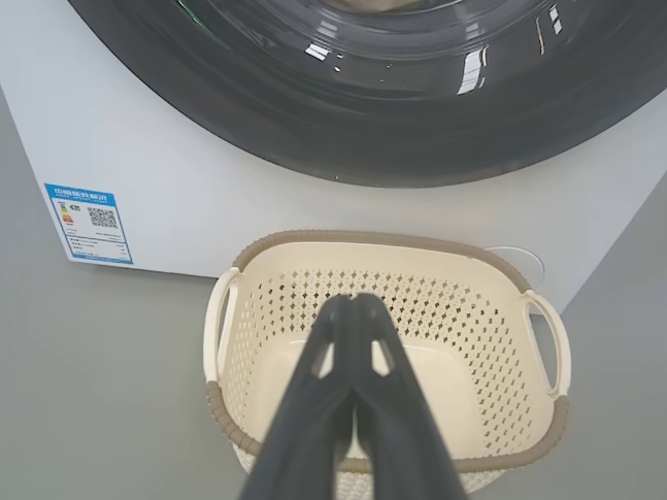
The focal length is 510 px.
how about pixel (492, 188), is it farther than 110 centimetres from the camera No.
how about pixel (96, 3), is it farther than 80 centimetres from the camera No.
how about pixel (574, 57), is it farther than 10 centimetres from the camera Yes.
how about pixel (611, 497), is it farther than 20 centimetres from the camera Yes.
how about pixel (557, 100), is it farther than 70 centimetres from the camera No.
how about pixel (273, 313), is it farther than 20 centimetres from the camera Yes.
